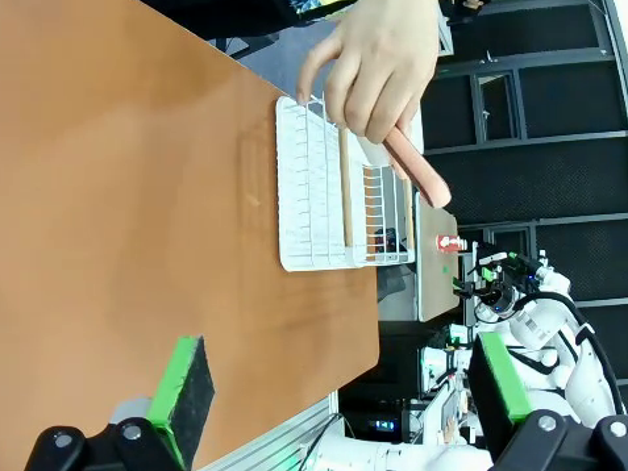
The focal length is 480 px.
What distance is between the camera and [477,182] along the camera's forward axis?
4981 mm

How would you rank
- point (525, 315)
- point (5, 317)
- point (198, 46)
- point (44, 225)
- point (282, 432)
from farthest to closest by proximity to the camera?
point (525, 315)
point (282, 432)
point (198, 46)
point (44, 225)
point (5, 317)

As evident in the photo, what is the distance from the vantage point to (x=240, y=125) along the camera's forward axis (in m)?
0.723

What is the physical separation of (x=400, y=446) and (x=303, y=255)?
53.1cm

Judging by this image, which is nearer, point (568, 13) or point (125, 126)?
point (125, 126)

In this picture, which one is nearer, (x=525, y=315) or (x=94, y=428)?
(x=94, y=428)

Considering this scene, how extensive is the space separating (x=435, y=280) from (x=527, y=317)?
1.195m

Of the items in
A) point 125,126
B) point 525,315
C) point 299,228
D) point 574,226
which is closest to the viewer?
point 125,126

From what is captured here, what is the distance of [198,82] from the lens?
625mm

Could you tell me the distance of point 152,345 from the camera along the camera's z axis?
0.525m

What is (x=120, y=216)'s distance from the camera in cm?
49.4

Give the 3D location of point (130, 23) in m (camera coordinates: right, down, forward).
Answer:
(-0.222, -0.251, 0.504)

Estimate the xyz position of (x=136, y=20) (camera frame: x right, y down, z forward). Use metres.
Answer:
(-0.218, -0.258, 0.511)

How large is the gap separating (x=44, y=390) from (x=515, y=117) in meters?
5.283

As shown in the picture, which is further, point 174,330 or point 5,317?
point 174,330

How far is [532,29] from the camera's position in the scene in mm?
4764

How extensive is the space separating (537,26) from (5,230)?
5.748 m

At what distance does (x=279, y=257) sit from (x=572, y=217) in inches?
182.87

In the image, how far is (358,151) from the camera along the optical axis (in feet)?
3.965

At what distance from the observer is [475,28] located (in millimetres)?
5042

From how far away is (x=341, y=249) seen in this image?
3.528 ft

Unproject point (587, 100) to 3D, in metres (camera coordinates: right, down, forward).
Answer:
(2.995, -1.459, 4.488)

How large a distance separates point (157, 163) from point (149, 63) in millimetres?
125
